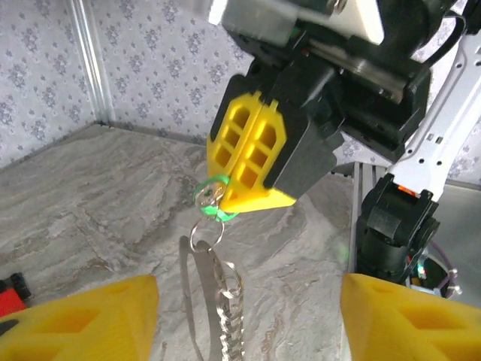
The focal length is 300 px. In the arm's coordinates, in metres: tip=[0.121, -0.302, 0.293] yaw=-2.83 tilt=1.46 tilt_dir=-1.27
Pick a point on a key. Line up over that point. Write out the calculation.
Key: pixel (216, 207)
Going straight down, the gripper lands: below the picture
Gap right in the picture ≈ -0.016 m
Gap up in the picture ≈ 0.065 m
Picture right, in the arm's axes = (cos(yaw), sin(yaw)) = (cos(-2.83), sin(-2.83)) = (-0.952, -0.307)
Picture up, in the arm's axes = (-sin(yaw), cos(yaw)) = (0.307, -0.952)
Move = gap right × picture right + gap up × picture up = -0.016 × (-0.952, -0.307) + 0.065 × (0.307, -0.952) = (0.035, -0.057) m
New position = tip + move = (0.121, -0.302) + (0.035, -0.057) = (0.156, -0.359) m
Distance to move = √(0.035² + (-0.057)²) = 0.067 m
Lined up before the move (within 0.02 m)? 0.067 ≥ 0.02, so no
